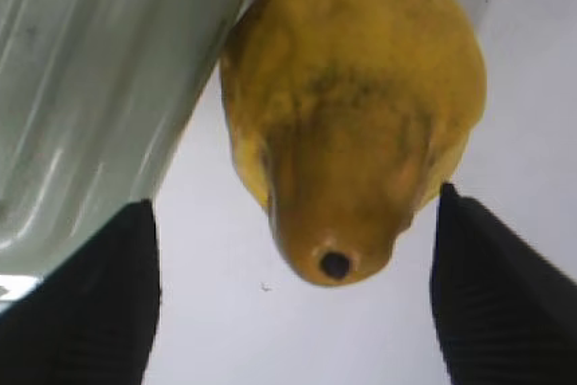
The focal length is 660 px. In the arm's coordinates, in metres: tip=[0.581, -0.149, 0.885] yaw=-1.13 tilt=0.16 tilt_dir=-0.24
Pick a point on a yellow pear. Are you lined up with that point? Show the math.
Yellow pear: at (353, 78)
Where the gripper would land: (293, 225)
Gap right in the image ≈ 0.016 m
Gap up in the image ≈ 0.024 m
Image right, in the arm's axes = (cos(yaw), sin(yaw)) = (cos(-1.13), sin(-1.13)) = (0.427, -0.904)
Image up, in the arm's axes = (-sin(yaw), cos(yaw)) = (0.904, 0.427)
Move = gap right × image right + gap up × image up = 0.016 × (0.427, -0.904) + 0.024 × (0.904, 0.427) = (0.029, -0.004) m
Target = tip + move = (0.581, -0.149) + (0.029, -0.004) = (0.610, -0.153) m
Distance to move = √(0.029² + (-0.004)²) = 0.029 m
Lined up (within 0.02 m)? 0.029 ≥ 0.02, so no
